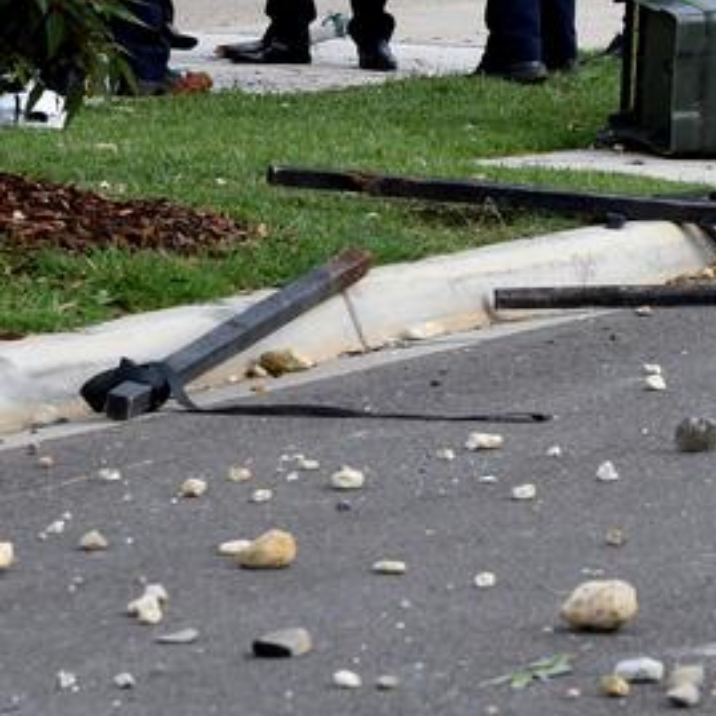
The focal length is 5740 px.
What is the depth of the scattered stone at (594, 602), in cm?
908.9
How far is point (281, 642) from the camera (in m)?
8.948
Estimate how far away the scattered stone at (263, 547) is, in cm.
982.6
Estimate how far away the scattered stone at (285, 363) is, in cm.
1283.5
